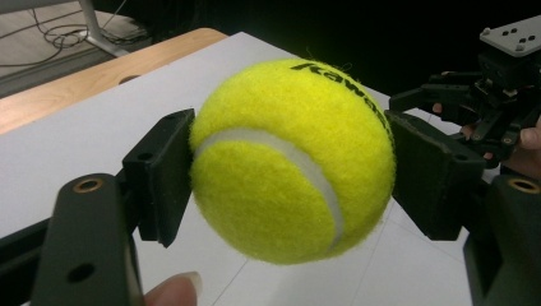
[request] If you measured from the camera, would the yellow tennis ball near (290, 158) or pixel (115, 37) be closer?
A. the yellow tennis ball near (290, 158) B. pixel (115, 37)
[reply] A.
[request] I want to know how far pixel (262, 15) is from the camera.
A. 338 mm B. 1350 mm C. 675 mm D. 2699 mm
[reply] B.
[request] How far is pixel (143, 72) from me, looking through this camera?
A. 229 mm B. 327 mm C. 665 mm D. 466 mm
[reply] D.
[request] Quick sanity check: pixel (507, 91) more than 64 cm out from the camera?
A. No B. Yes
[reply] A.
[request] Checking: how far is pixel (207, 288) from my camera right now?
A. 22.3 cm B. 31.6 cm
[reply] A.
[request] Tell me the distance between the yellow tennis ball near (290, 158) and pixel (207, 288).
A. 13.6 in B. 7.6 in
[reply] B.
